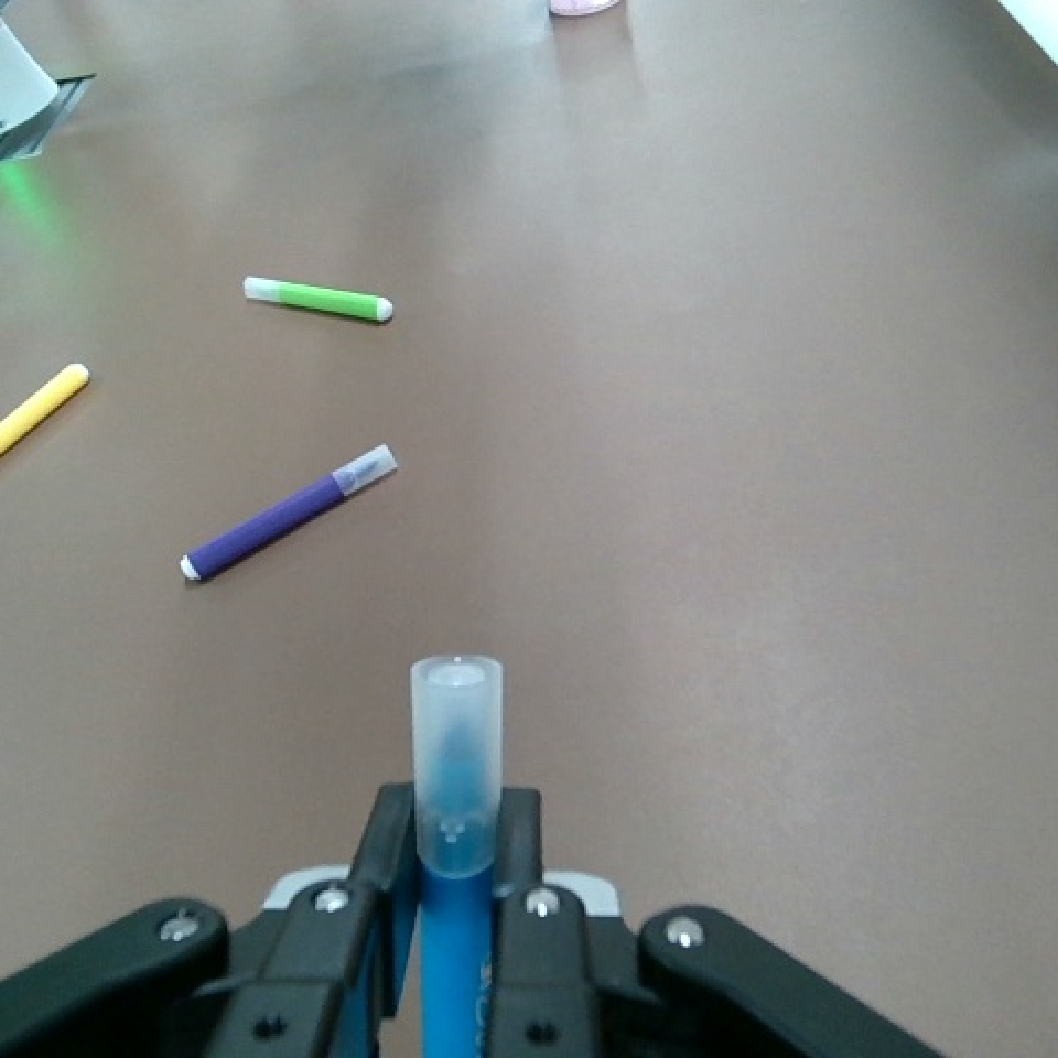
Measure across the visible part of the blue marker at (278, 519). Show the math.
Real span ≈ 13.1 cm
Endpoints: (184, 574), (390, 455)
Span in the image = √((390 - 184)² + (574 - 455)²) = 238 px
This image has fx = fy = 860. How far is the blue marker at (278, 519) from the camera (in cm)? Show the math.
Distance = focal length × real span / span in the image = 860 × 13.1 / 238 = 47.3 cm
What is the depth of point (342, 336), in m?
0.590
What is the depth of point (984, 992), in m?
0.284
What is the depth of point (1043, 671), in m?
0.347
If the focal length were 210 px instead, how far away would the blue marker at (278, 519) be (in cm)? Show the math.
Distance = focal length × real span / span in the image = 210 × 13.1 / 238 = 11.6 cm
